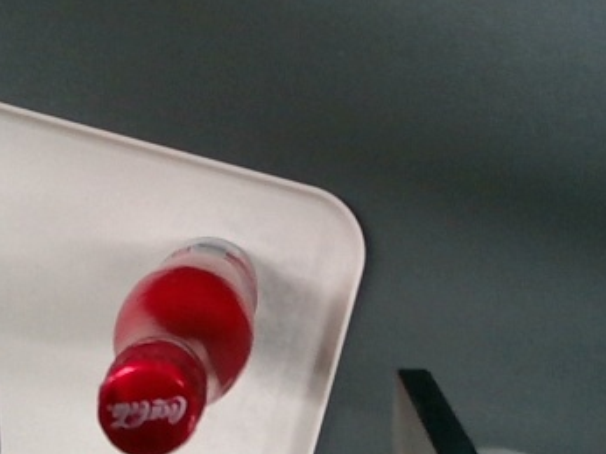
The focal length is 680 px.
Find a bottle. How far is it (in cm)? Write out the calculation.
Pixel: (184, 318)
Opposite edges: (118, 318), (237, 377)
Apparent size = √((237 − 118)² + (377 − 318)²) = 133 px
True size ≈ 4.7 cm
Distance = focal length × true size ÷ apparent size = 680 × 4.7 ÷ 133 = 24.0 cm
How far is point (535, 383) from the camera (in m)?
0.351
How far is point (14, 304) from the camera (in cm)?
35.8
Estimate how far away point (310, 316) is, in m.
0.355
